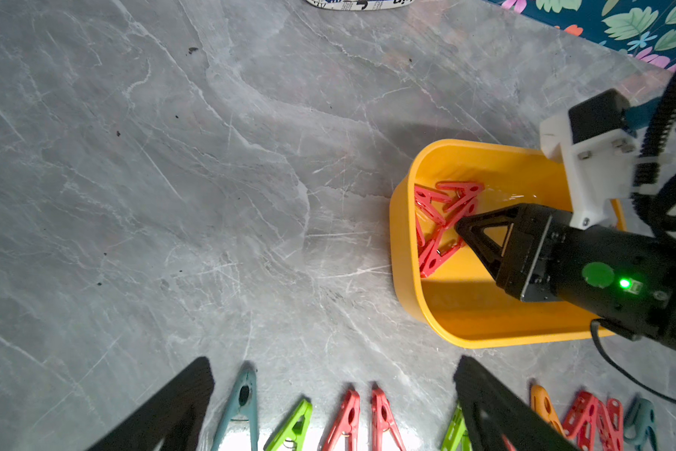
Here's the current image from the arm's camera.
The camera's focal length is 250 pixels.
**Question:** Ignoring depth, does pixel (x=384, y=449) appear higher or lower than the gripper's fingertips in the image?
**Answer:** lower

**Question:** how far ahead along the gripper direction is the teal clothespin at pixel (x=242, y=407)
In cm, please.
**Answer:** ~5.8 cm

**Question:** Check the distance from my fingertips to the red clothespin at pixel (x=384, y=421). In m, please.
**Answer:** ~0.169 m

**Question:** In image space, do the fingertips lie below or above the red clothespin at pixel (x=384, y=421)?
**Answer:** above

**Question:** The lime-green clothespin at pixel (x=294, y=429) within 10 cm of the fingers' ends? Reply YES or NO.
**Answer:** NO

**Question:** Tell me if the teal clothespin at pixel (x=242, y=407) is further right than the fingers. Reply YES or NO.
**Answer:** NO

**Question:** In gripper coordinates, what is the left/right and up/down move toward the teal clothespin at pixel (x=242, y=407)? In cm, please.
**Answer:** left by 7.9 cm; down by 12.6 cm

